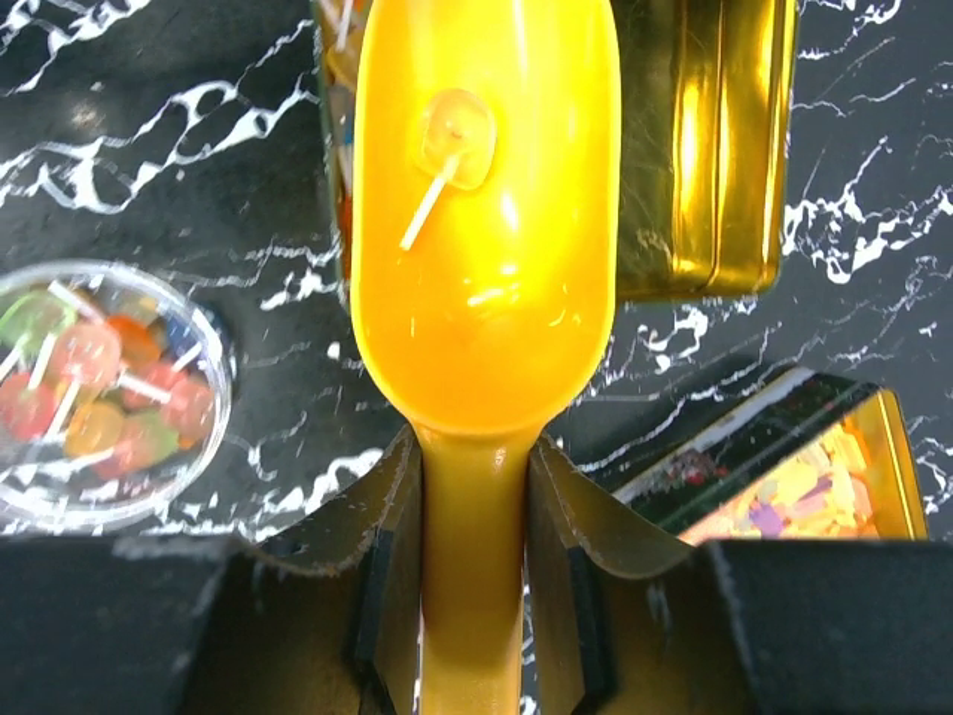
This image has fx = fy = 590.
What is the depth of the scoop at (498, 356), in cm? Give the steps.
Real size ≈ 4.8 cm
Edge pixels: (362, 353), (599, 359)
Apparent size = √((599 − 362)² + (359 − 353)²) = 237 px
Depth = focal length × real size / apparent size = 590 × 4.8 / 237 = 11.9 cm
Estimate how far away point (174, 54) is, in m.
0.220
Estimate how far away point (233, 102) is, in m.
0.229
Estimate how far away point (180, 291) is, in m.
0.235
